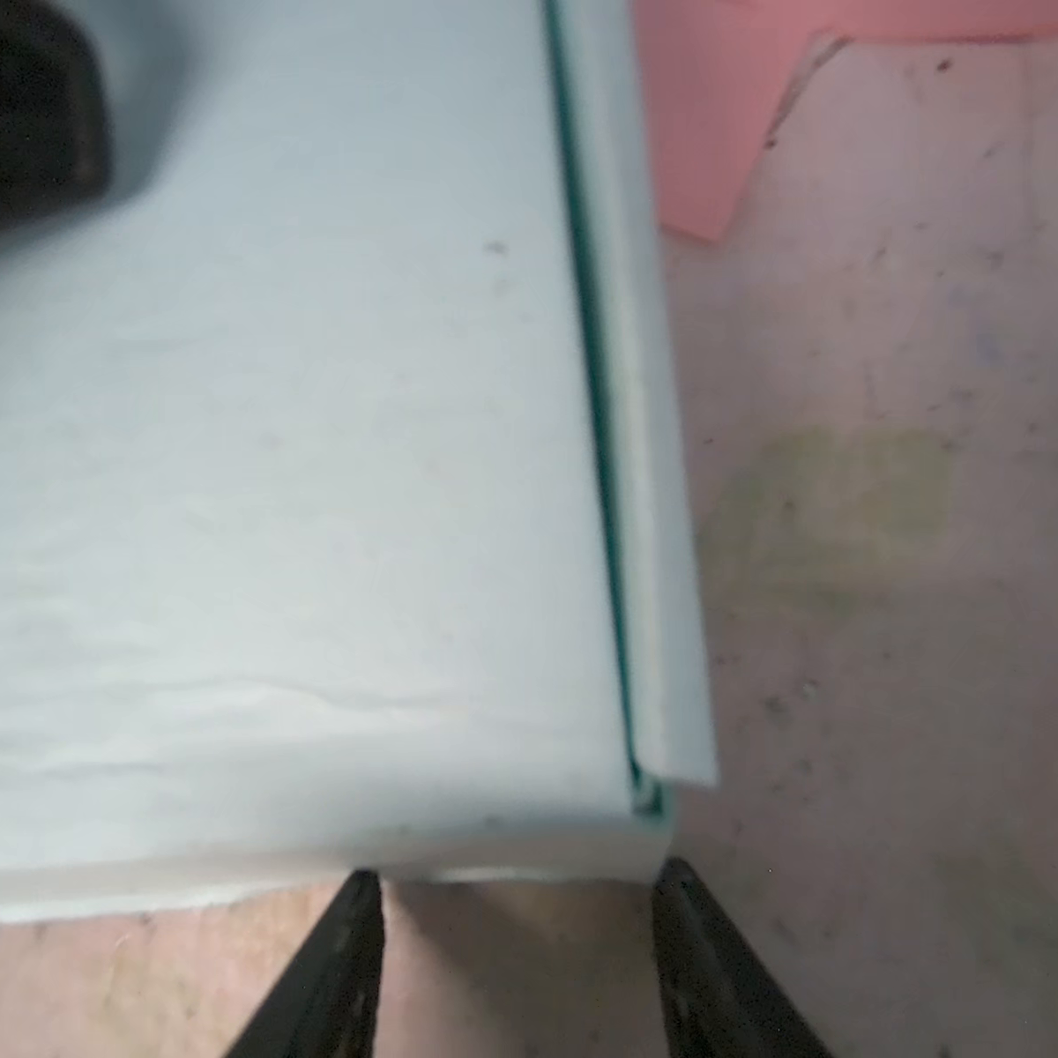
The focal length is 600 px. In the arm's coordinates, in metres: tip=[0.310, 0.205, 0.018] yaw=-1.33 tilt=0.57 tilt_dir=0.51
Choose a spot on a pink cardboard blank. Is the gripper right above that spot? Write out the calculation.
Pink cardboard blank: pixel (717, 49)
Where the gripper would land: (511, 875)
Error right in the picture ≈ 0.037 m
Error up in the picture ≈ 0.133 m
Picture right, in the arm's axes = (cos(yaw), sin(yaw)) = (cos(-1.33), sin(-1.33)) = (0.238, -0.971)
Picture up, in the arm's axes = (-sin(yaw), cos(yaw)) = (0.971, 0.238)
Move = error right * picture right + error up * picture up = 0.037 * (0.238, -0.971) + 0.133 * (0.971, 0.238) = (0.138, -0.004) m
Target = tip + move = (0.310, 0.205) + (0.138, -0.004) = (0.448, 0.201) m
Distance to move = sqrt(0.138^2 + (-0.004)^2) = 0.138 m
Lined up (within 0.02 m)? 0.138 >= 0.02, so no
